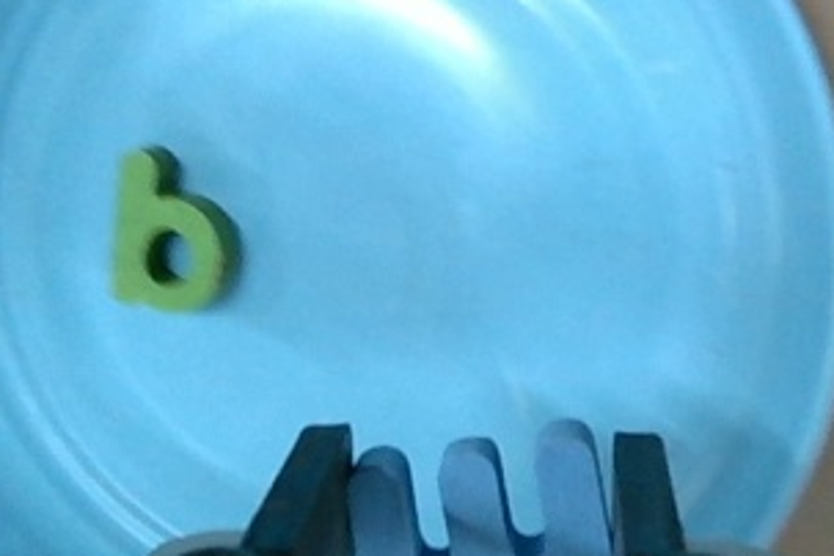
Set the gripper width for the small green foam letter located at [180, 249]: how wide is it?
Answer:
0.024 m
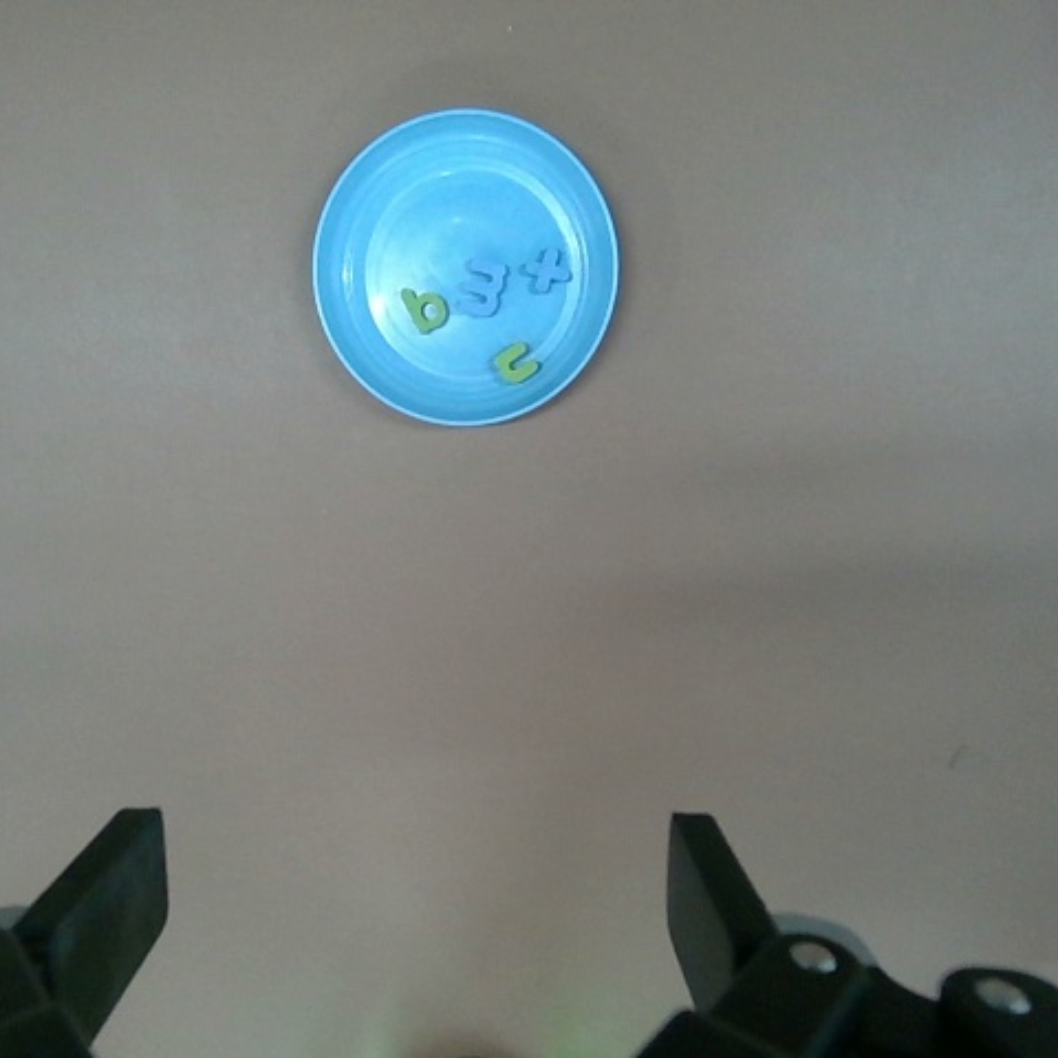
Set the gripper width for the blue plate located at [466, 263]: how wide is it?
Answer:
0.199 m
